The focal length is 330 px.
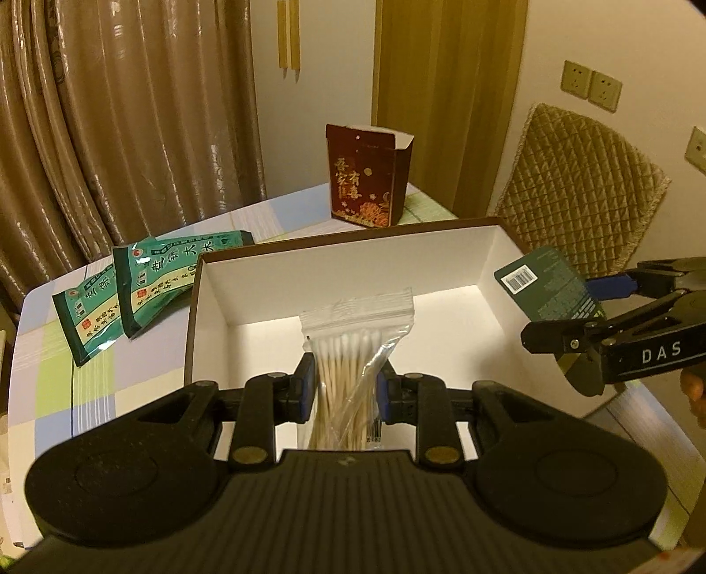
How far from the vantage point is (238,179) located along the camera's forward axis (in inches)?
53.87

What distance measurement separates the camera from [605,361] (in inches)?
4.66

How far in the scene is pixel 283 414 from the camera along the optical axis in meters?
0.098

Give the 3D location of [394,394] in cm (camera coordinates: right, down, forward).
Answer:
(1.5, 3.7, 10.3)

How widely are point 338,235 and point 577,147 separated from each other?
714 millimetres

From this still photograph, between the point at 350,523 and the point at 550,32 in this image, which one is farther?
the point at 550,32

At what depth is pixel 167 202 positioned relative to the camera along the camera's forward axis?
1239 millimetres

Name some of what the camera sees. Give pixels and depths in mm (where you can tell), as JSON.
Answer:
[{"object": "dark red carton", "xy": [366, 176], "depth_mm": 454}, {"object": "checked tablecloth", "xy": [53, 379]}, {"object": "open white-lined box", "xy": [353, 260], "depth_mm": 350}]

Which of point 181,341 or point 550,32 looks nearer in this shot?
point 181,341

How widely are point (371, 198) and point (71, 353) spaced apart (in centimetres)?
49.7

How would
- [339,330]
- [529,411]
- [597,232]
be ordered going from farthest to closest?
[597,232], [339,330], [529,411]

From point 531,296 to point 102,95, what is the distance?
1.398 metres

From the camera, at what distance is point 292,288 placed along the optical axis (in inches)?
14.14

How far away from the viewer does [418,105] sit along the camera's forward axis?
24.54 inches

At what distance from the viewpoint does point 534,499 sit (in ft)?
0.138

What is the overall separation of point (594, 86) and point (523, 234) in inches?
18.99

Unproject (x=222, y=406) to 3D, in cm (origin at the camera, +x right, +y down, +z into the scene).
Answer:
(-3.8, 3.8, 8.9)

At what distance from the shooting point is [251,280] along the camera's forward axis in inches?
13.27
